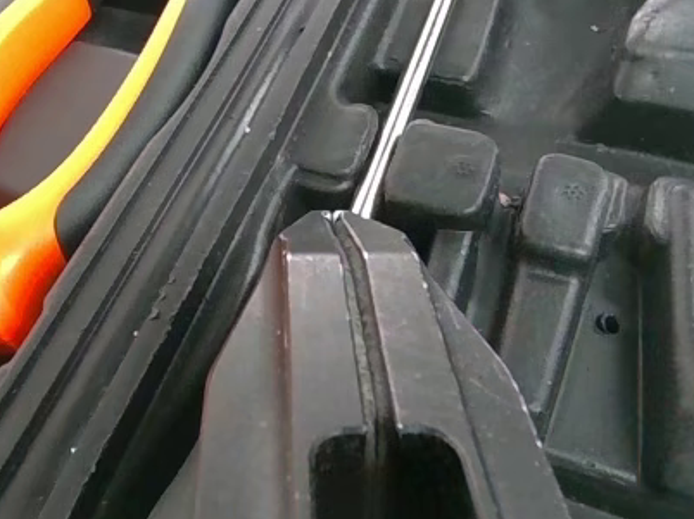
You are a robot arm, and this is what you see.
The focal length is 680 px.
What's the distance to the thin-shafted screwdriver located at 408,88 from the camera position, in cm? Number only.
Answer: 13.5
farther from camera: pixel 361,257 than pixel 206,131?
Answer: No.
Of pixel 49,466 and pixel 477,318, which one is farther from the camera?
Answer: pixel 477,318
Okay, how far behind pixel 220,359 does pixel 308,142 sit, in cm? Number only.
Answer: 5.5
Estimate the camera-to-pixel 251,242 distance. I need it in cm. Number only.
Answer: 11.1
